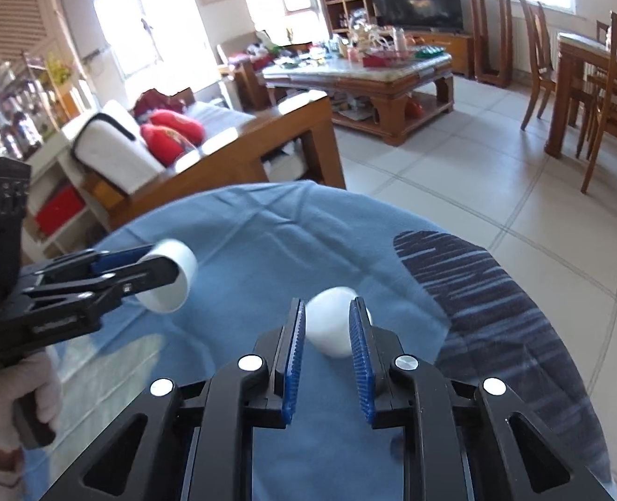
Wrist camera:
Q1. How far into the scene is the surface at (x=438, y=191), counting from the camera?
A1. Roughly 129.2 centimeters from the viewpoint.

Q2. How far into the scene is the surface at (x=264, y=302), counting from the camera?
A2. Roughly 17.9 centimeters from the viewpoint.

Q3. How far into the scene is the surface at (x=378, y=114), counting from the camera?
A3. Roughly 166.1 centimeters from the viewpoint.

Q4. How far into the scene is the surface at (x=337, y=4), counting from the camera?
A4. Roughly 303.9 centimeters from the viewpoint.

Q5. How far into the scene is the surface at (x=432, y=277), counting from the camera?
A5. Roughly 15.4 centimeters from the viewpoint.

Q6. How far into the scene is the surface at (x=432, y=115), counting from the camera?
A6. Roughly 169.9 centimeters from the viewpoint.

